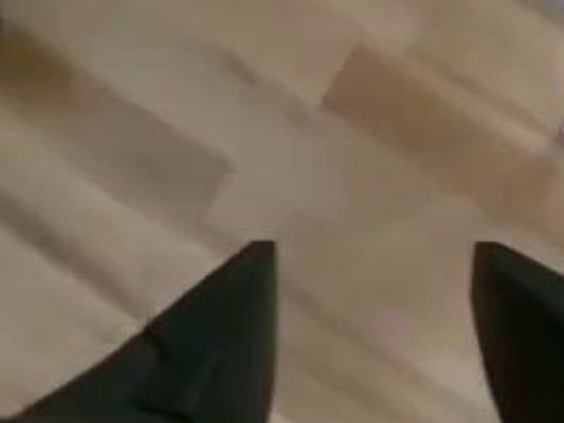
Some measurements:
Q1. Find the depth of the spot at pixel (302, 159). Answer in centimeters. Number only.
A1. 33.5

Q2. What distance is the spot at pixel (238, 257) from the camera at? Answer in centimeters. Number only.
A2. 10.0

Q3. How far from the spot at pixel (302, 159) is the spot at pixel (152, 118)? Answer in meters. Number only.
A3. 0.077

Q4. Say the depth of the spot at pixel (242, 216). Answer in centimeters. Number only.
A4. 33.8

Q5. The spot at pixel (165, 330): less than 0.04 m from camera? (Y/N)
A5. N.

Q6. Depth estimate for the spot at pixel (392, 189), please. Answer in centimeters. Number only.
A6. 32.9

